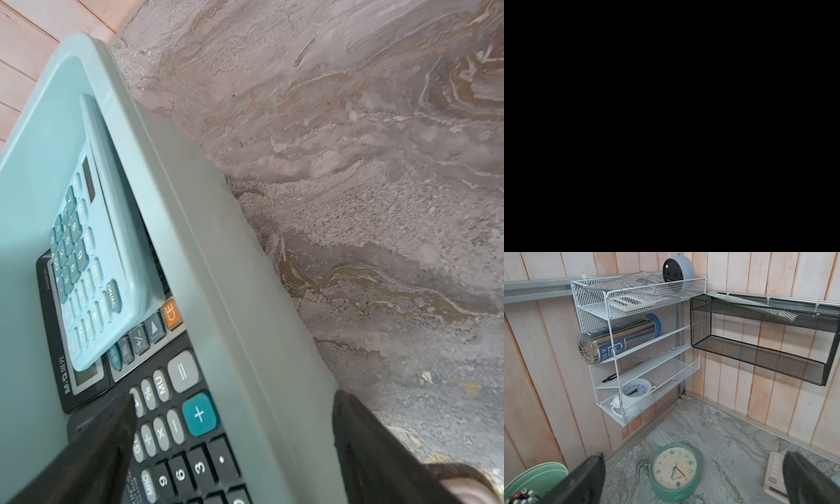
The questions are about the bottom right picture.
The gripper is lined up with the green clock seen at (675, 472) once it moves 4.3 centimetres to the left and 34.3 centimetres down.
The remaining forward travel before the fingers are even with the green clock seen at (675, 472) is 21.3 centimetres.
